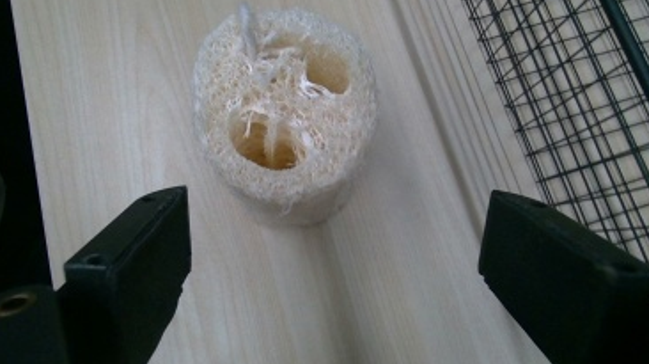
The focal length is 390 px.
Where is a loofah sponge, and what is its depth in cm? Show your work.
Location: (286, 86)
Opposite edges: (195, 111), (374, 121)
Apparent size = sqrt((374 - 195)^2 + (121 - 111)^2) = 179 px
Real size ≈ 5.6 cm
Distance from the camera = focal length * real size / apparent size = 390 * 5.6 / 179 = 12.2 cm
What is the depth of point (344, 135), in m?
0.122
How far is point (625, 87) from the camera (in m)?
0.198
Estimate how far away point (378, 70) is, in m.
0.206
